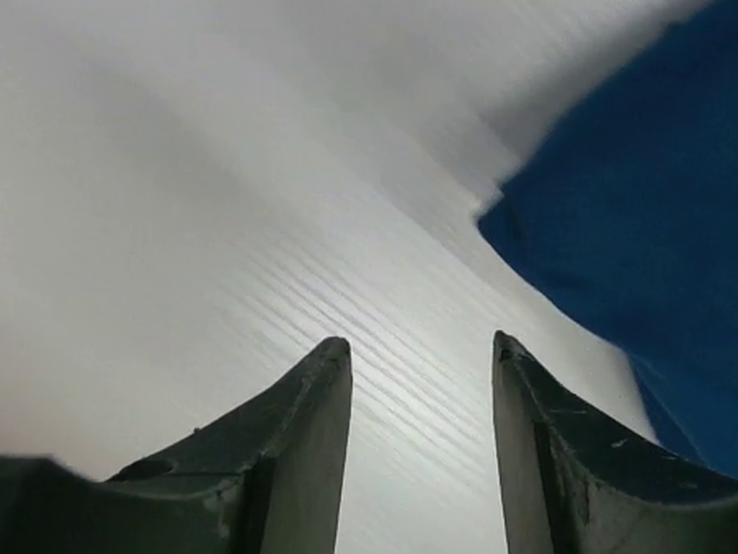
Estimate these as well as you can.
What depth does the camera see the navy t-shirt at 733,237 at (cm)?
20.2 centimetres

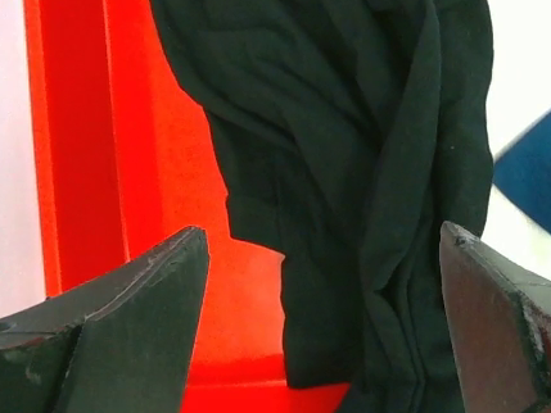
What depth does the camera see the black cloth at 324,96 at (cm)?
32.0 centimetres

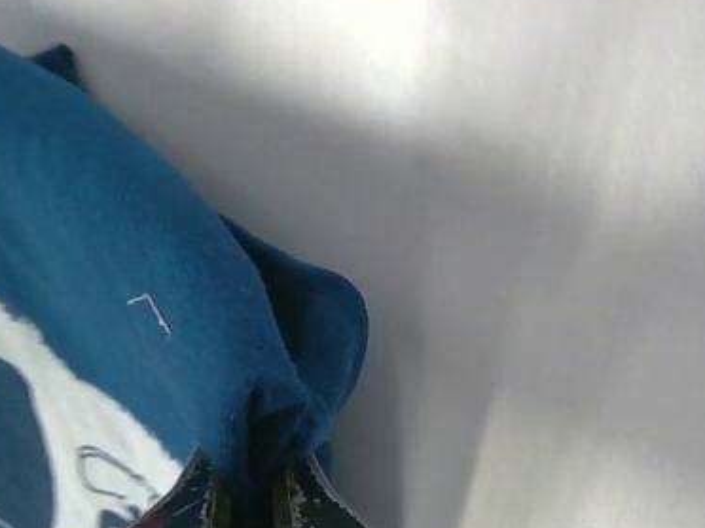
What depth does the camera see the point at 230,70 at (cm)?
17.9 centimetres

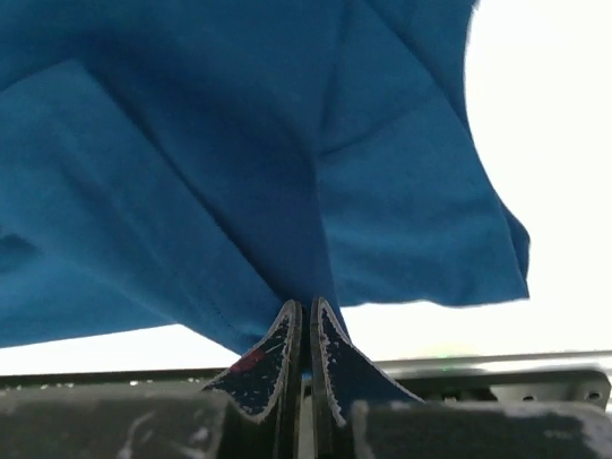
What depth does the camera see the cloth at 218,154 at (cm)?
19.5 centimetres

